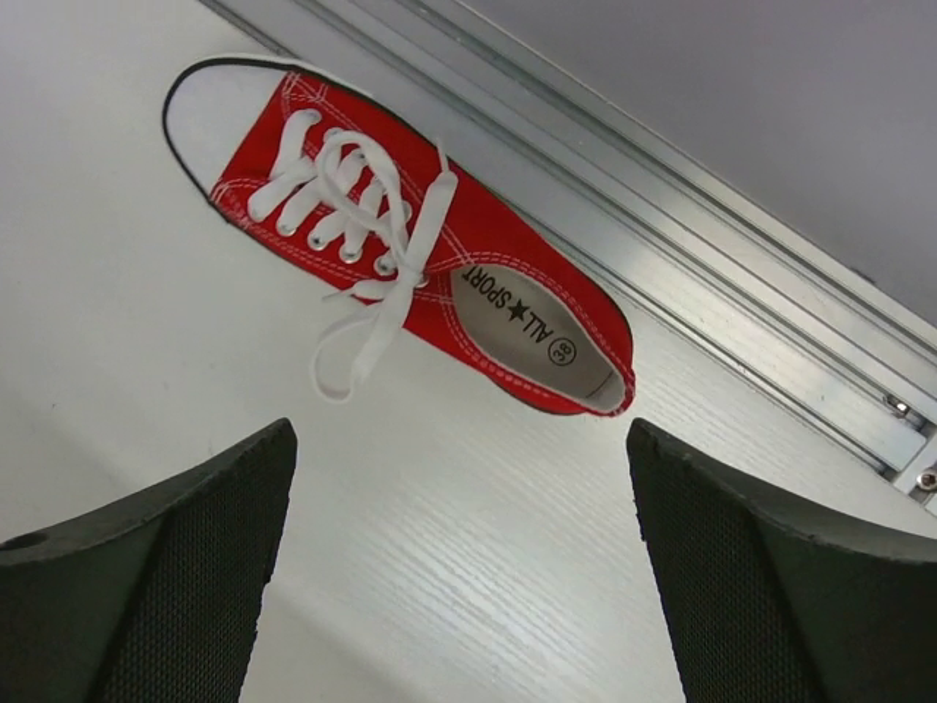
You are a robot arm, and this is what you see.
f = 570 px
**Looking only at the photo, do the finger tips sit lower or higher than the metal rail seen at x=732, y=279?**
lower

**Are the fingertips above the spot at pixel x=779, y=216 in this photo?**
no

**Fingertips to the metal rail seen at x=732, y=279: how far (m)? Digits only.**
0.194

